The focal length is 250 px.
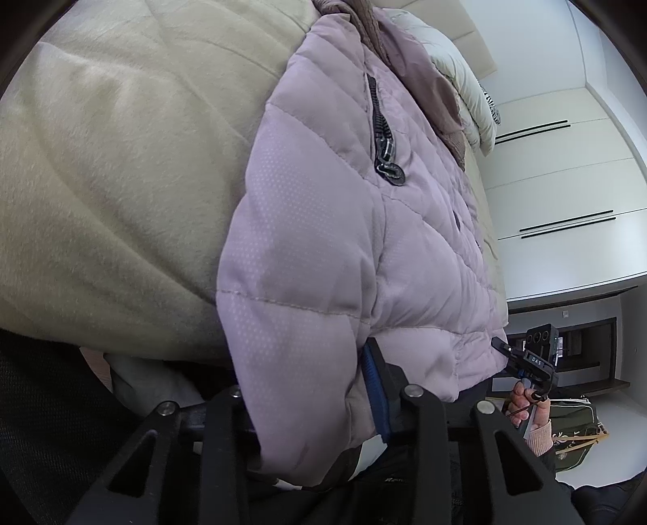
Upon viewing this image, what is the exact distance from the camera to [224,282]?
6.8cm

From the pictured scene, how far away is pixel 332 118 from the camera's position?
107 millimetres

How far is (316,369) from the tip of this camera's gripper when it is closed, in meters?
0.052

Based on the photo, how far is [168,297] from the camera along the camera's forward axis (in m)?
0.067

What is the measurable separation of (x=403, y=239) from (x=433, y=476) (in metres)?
0.114

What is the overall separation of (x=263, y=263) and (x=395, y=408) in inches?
2.50

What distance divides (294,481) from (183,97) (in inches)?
6.34

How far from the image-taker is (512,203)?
156.7 cm

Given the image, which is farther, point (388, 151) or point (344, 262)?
point (388, 151)

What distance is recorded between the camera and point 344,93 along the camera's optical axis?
12.5 cm

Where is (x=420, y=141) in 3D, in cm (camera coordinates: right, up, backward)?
(9.6, 13.6, -20.4)

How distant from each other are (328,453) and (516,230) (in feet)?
7.132

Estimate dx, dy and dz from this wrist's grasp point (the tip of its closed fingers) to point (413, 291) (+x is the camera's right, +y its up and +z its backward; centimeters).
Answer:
(5.1, 2.8, -0.2)

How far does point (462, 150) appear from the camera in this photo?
0.408 m

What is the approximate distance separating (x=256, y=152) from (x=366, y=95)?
0.443 feet

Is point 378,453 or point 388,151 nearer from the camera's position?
point 388,151

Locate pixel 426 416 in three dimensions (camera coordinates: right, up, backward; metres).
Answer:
(0.031, -0.042, -0.063)

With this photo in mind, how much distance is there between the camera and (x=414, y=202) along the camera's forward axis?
0.484 feet

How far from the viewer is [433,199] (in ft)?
0.544

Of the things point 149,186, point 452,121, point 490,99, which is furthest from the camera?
point 490,99

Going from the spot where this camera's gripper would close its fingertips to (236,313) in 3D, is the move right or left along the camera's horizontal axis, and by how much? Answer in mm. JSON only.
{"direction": "left", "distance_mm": 24}

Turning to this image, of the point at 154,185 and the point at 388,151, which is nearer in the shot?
the point at 154,185

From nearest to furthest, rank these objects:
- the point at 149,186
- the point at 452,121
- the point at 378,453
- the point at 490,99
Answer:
the point at 149,186 < the point at 378,453 < the point at 452,121 < the point at 490,99

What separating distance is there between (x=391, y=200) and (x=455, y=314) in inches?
5.05

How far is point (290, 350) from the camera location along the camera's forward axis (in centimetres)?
7.2

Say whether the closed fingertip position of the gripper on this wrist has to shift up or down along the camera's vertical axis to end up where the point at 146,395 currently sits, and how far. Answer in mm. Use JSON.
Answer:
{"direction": "down", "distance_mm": 24}

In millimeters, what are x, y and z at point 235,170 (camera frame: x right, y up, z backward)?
(-34, 42, -85)
